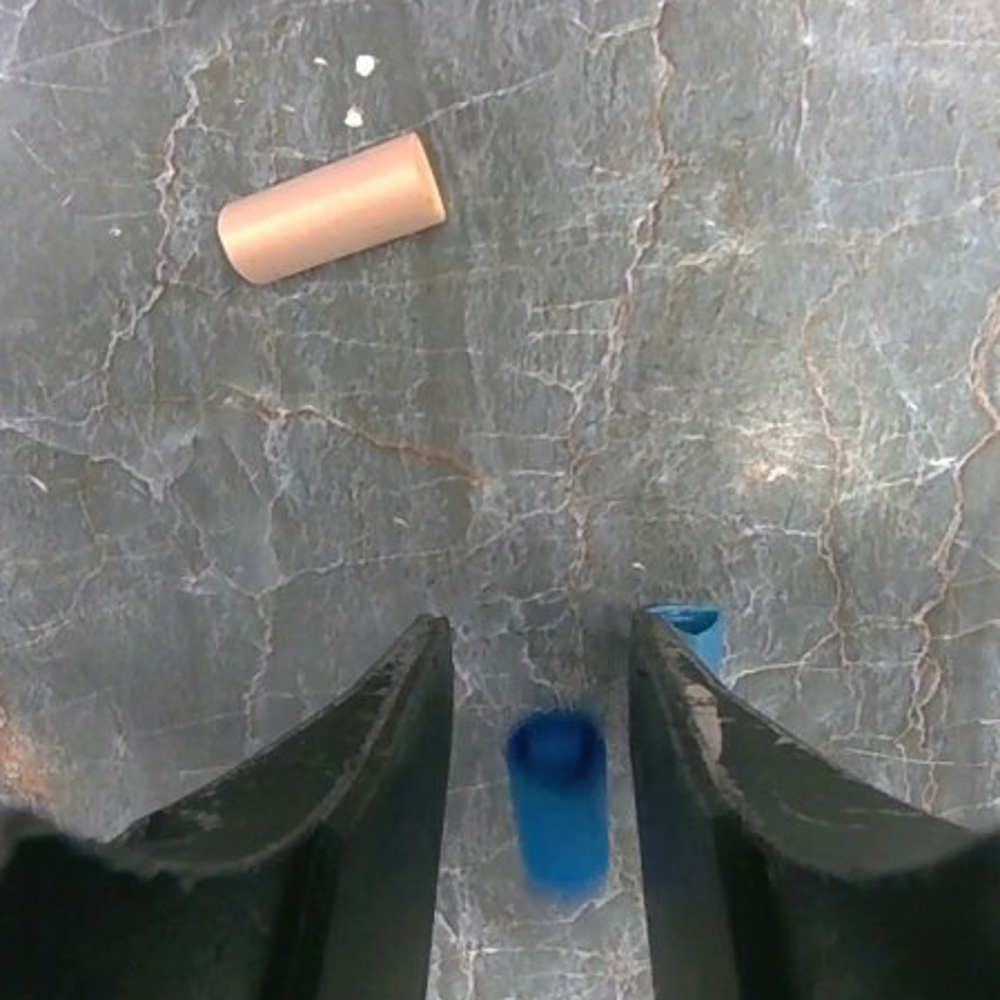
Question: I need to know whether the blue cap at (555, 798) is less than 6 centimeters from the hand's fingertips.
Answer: yep

